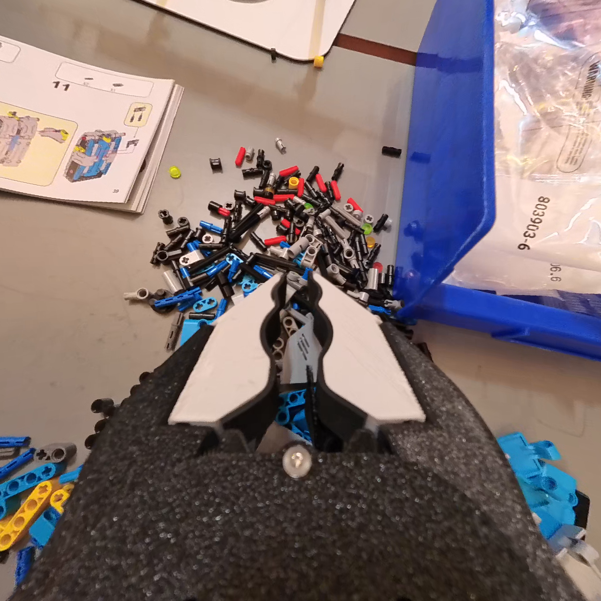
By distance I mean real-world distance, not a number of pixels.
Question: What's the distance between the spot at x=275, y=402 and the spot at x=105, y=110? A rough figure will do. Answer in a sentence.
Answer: It's about 26 centimetres.

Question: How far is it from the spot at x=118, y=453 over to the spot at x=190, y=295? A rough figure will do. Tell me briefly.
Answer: Approximately 11 centimetres.

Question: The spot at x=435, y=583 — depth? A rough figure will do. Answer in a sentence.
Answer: It's roughly 4 centimetres from the lens.

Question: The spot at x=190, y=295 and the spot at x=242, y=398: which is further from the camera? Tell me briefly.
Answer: Looks like the spot at x=190, y=295.

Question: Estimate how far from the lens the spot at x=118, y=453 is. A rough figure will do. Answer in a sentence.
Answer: I'd estimate 6 centimetres.

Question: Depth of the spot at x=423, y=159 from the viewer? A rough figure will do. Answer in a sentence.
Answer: The spot at x=423, y=159 sits about 17 centimetres away.

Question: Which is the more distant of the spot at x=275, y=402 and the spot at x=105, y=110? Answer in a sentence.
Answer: The farther one is the spot at x=105, y=110.

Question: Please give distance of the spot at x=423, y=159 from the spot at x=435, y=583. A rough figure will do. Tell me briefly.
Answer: 20 centimetres or so.

